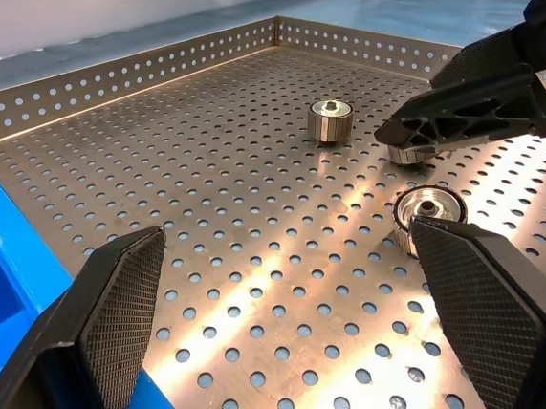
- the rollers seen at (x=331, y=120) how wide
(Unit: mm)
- 34 mm.
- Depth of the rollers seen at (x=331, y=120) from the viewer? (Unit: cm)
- 28.9 cm.
